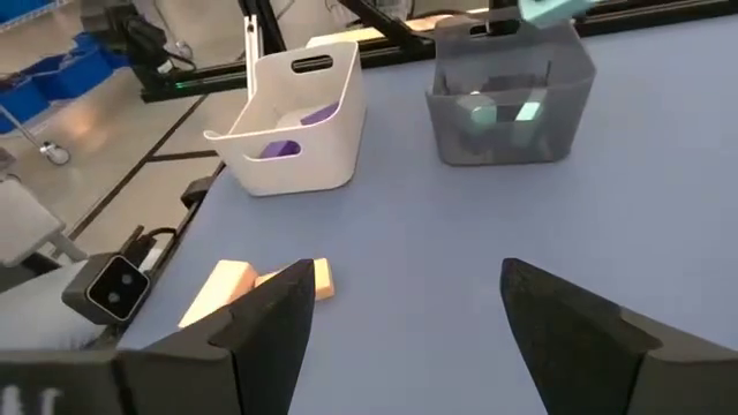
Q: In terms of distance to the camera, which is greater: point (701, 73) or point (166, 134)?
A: point (166, 134)
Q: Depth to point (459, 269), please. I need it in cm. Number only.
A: 28.1
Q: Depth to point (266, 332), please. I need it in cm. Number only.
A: 6.8
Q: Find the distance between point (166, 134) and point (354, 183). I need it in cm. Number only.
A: 294.3
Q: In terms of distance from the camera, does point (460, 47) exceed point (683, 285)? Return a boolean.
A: true
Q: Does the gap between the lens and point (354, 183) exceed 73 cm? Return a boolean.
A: false
